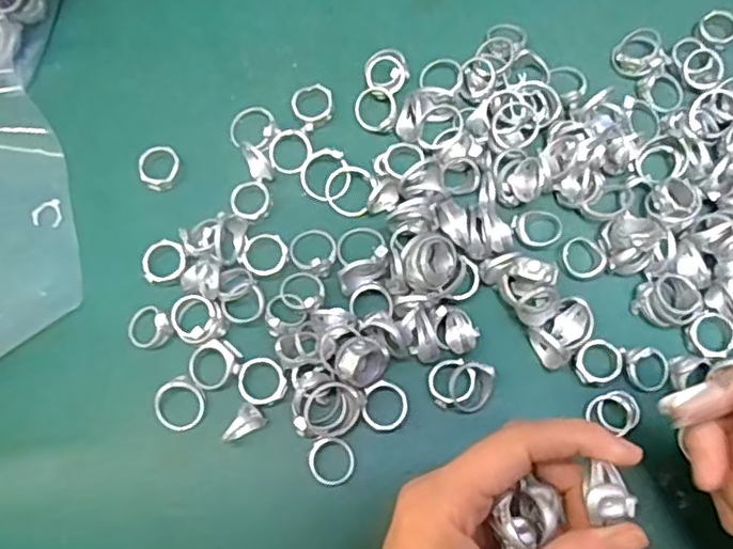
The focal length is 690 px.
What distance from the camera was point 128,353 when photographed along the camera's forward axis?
1.101ft

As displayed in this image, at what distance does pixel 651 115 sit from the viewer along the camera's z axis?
36.2 cm

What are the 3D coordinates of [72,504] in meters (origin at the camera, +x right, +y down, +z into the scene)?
(-0.134, 0.105, 0.317)

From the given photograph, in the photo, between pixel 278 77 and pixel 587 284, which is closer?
pixel 587 284

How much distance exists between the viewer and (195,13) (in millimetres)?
394

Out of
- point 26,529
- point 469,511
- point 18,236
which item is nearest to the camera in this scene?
point 469,511

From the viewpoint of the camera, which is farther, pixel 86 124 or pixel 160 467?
pixel 86 124

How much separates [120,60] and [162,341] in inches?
6.50

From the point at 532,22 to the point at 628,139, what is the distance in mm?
90

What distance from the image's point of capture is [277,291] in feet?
1.126

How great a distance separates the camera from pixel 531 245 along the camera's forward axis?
34.2cm

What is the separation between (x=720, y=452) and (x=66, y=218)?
0.314m

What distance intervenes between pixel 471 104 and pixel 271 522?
0.231 metres

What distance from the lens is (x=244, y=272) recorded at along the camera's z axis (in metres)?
0.340

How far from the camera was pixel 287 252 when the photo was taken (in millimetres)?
343

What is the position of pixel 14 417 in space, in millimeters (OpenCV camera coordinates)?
(-166, 67, 328)

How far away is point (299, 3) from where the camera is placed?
15.44 inches

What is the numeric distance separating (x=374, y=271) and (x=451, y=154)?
74 millimetres

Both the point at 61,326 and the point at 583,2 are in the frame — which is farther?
the point at 583,2

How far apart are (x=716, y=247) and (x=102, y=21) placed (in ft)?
1.143

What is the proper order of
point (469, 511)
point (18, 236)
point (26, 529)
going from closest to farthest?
point (469, 511), point (26, 529), point (18, 236)

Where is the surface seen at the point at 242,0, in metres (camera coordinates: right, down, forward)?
(-0.071, -0.156, 0.395)

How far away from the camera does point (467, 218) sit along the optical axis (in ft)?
1.133
